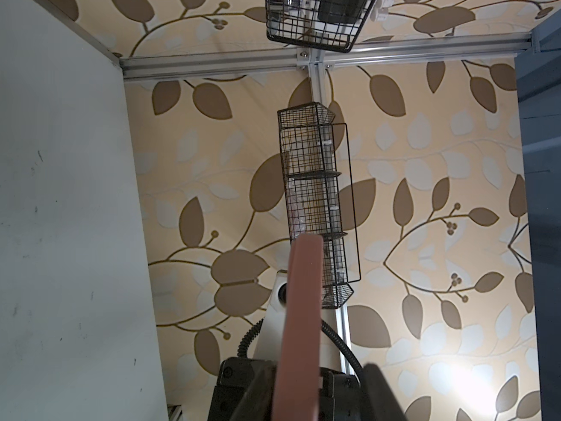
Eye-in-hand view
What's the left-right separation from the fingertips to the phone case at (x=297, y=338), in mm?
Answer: 6 millimetres to the left
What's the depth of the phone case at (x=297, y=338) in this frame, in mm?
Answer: 75 millimetres
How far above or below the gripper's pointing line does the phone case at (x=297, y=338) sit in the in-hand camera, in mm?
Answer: 28 millimetres up
